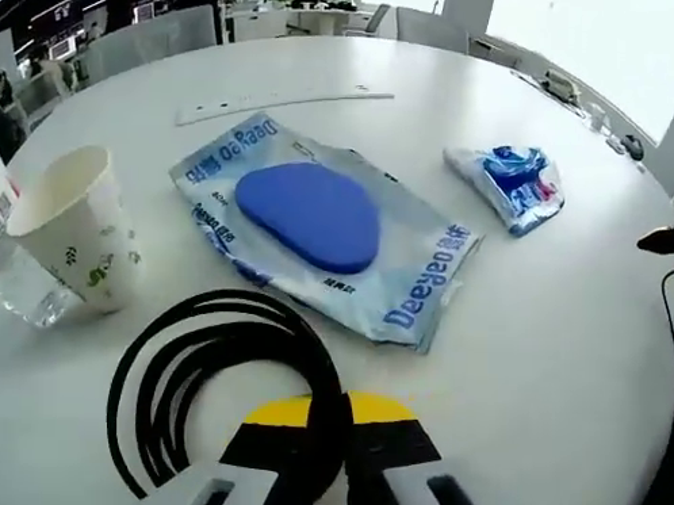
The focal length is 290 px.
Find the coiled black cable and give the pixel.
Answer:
(221, 366)

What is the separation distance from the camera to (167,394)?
10.6 centimetres

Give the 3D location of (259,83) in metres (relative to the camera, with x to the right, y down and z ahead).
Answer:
(-0.114, -0.256, 0.365)

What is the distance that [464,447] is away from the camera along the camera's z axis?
107mm

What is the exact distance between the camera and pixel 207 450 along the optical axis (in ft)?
0.320

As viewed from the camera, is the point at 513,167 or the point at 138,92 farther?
the point at 138,92

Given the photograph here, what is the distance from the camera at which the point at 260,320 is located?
0.456ft

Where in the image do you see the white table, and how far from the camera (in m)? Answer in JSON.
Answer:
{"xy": [540, 352], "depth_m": 0.141}

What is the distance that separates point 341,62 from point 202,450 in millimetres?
597

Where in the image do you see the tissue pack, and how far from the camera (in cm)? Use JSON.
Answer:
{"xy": [510, 187], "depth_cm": 22.3}

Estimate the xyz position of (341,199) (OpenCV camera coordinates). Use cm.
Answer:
(0.3, -3.6, 19.1)

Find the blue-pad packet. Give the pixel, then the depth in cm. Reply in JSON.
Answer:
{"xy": [322, 237], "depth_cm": 16.8}

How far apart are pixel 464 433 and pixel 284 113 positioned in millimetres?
334

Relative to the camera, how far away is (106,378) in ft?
0.351

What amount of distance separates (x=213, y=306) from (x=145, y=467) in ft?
0.302

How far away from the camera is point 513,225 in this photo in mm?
200

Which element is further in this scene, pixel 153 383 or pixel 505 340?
pixel 505 340

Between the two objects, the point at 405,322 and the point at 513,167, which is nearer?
the point at 405,322

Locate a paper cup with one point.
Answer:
[80,229]

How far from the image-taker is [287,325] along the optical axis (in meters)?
0.134

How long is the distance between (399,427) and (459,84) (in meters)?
0.633

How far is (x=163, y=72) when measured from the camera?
45.4 centimetres
